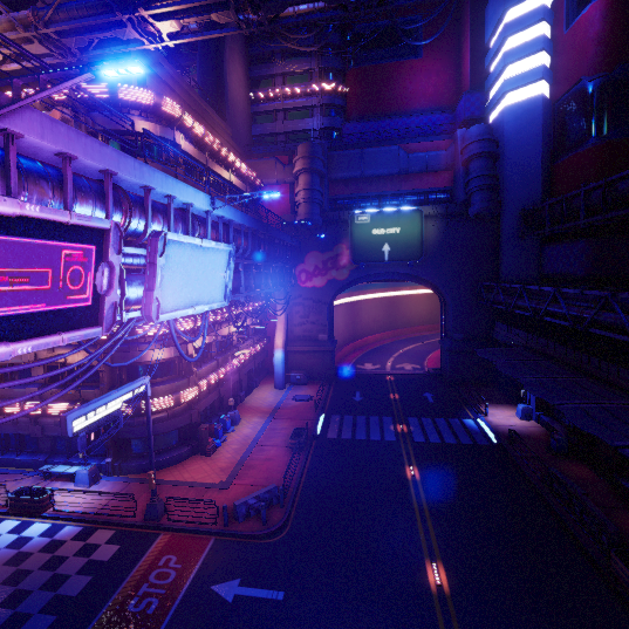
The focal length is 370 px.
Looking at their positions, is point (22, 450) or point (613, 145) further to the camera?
point (613, 145)

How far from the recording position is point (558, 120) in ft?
111

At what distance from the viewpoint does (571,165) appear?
104ft

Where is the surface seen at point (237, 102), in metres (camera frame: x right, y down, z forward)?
(-9.52, -25.88, 44.64)

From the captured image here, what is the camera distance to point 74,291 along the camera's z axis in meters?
8.79

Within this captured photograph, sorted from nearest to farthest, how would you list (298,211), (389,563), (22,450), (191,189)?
(191,189) < (389,563) < (22,450) < (298,211)

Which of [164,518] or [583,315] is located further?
[583,315]

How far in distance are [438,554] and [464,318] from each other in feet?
90.9

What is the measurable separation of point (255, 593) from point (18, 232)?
48.9ft

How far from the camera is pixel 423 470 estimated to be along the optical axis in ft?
77.2

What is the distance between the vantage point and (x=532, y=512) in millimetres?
19431

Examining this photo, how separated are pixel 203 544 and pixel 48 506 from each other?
30.6 feet

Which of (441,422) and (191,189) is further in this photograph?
(441,422)

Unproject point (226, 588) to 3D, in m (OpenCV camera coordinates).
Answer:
(-3.50, 10.75, 14.84)

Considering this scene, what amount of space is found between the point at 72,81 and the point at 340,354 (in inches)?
1897

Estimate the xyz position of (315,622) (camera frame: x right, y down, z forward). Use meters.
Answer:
(0.00, 10.79, 13.43)

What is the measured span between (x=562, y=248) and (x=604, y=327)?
13.9 m

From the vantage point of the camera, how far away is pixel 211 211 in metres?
17.1

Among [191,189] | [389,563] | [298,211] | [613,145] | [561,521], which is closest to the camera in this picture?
[191,189]

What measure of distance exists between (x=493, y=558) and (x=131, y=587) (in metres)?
14.9

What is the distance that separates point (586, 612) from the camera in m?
13.9

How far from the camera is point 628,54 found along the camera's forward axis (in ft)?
90.7

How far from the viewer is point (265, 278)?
30.6m
